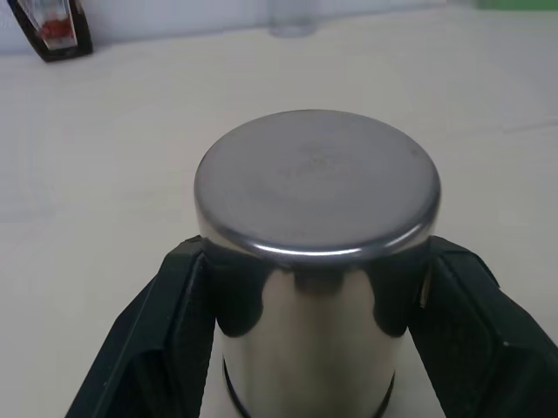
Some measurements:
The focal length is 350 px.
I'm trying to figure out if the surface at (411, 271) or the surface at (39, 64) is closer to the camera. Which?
surface at (411, 271)
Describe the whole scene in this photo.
A shiny metal object with a smooth top sits between two dark gripper fingers, above or on a pale, plain surface. In the background there is a dark-edged item at the upper left, a blurry clear or pale object near the top centre, and a bit of green at the upper right.
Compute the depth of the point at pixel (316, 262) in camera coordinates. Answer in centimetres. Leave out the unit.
6.0
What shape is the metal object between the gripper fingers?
It is cylindrical, with a round, flat-looking top.
